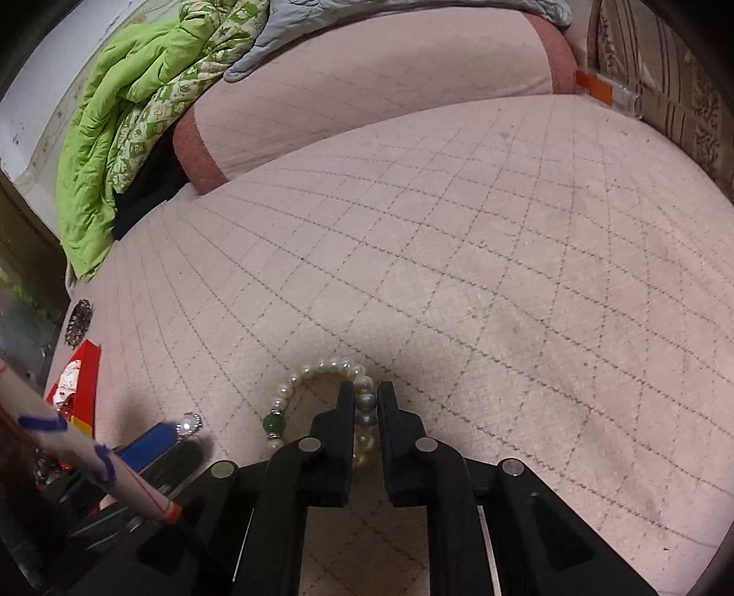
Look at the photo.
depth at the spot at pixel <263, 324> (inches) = 7.5
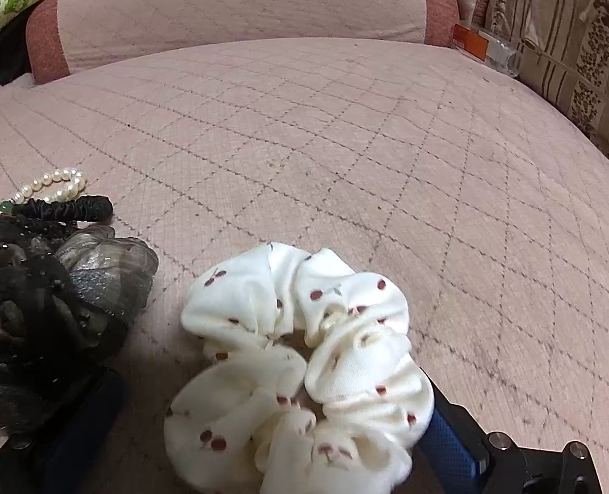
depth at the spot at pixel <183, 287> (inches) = 5.2
